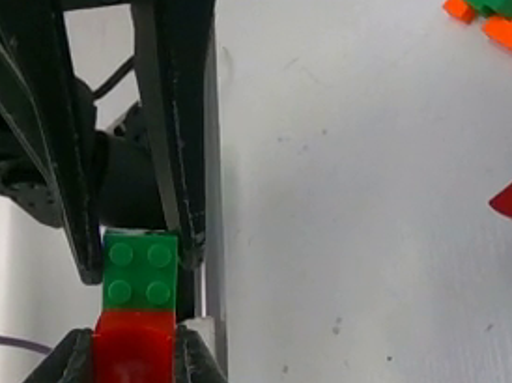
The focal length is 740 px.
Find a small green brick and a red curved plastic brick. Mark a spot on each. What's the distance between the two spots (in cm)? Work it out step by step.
Small green brick: at (139, 260), depth ≈ 15.2 cm
Red curved plastic brick: at (135, 339), depth ≈ 14.4 cm
Difference in the image plane ≈ 1.5 cm
Depth difference = 15.2 − 14.4 = 0.8 cm
Straight-line distance = √(difference in the image plane² + depth difference²) = √(1.5² + 0.8²) = 1.7 cm
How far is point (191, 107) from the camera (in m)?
0.15
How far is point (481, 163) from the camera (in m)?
0.34
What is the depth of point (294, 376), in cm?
39.6
